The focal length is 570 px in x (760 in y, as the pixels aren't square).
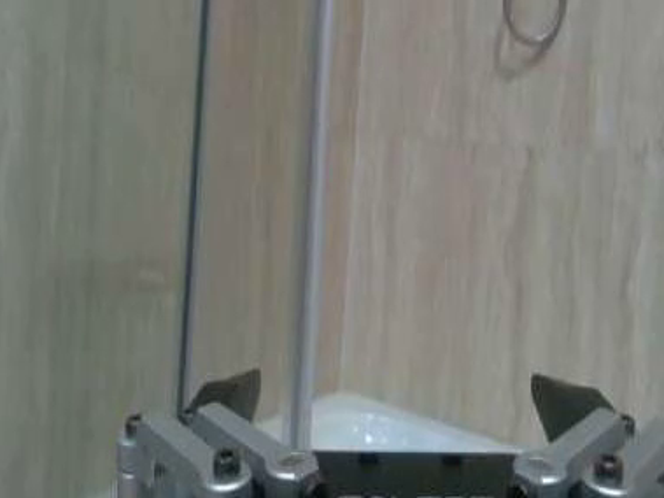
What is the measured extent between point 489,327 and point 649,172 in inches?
14.47

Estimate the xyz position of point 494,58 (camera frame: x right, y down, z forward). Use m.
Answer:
(0.335, -0.291, 1.133)

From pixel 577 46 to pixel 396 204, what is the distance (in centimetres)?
43.5

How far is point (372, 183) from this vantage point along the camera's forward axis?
1261mm

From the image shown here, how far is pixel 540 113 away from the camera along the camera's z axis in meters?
1.09

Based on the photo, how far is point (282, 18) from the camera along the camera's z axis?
1.03 meters

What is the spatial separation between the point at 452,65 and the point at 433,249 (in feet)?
0.96

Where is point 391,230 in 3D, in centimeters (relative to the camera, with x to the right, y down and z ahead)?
(13.4, -3.1, 124.1)

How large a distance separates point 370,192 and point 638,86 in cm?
55.7

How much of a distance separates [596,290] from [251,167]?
652mm

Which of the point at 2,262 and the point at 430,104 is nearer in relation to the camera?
the point at 2,262

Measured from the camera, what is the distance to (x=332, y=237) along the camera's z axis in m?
1.21

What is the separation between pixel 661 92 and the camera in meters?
0.98

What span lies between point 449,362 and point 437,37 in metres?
0.51

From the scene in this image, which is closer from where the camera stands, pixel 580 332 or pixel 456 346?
pixel 580 332

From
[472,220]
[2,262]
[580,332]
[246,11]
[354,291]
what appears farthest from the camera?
[354,291]

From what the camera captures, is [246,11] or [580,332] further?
[580,332]

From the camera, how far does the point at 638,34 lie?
3.296 feet

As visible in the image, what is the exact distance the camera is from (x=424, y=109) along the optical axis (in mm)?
1205

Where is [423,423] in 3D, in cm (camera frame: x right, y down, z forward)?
(19.3, 26.9, 119.3)

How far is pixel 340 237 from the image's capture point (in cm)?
124.7

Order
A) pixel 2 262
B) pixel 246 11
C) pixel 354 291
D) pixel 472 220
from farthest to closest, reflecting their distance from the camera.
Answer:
pixel 354 291, pixel 472 220, pixel 246 11, pixel 2 262

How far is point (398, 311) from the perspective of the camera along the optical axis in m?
1.23
